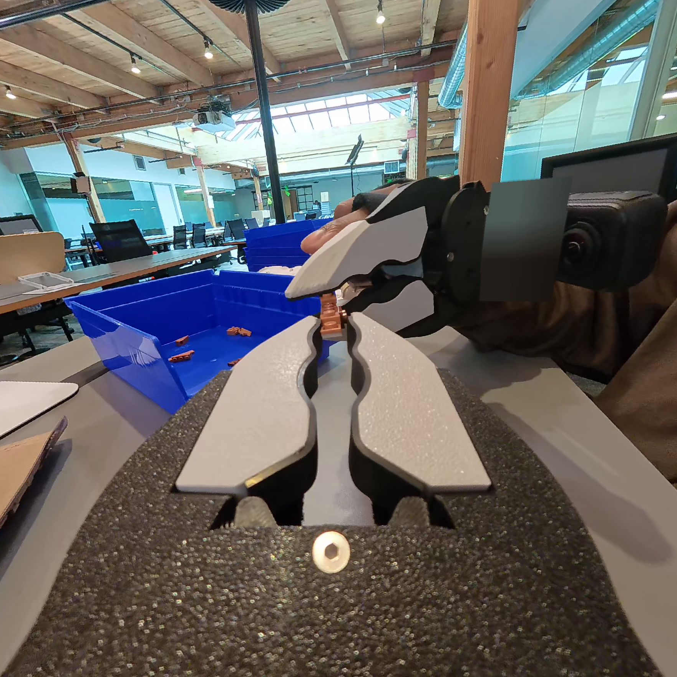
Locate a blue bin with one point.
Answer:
[125,344]

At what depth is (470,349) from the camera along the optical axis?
0.41 metres

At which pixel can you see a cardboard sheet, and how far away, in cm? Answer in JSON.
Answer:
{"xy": [2, 487], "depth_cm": 23.0}

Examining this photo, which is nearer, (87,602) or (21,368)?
(87,602)

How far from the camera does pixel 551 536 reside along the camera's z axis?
5.5 centimetres

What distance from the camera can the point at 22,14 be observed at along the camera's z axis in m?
2.98

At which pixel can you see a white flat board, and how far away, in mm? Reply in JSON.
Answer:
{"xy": [17, 404], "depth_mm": 353}

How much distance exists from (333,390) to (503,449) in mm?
271

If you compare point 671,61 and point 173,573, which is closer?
point 173,573

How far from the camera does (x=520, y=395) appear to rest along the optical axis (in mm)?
304

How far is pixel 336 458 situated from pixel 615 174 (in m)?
0.91

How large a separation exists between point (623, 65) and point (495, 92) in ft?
10.99

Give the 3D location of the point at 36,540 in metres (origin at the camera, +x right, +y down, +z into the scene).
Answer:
(-0.195, 0.131, 0.196)

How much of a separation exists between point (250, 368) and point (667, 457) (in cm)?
32.7

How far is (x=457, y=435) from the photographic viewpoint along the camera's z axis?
7.4 centimetres

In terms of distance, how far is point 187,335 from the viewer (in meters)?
0.52

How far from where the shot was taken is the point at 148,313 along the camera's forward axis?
0.47 metres

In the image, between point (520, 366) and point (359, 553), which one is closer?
point (359, 553)

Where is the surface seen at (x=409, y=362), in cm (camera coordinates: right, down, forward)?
(2.2, 0.8, 9.8)

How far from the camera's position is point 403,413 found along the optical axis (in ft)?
0.26
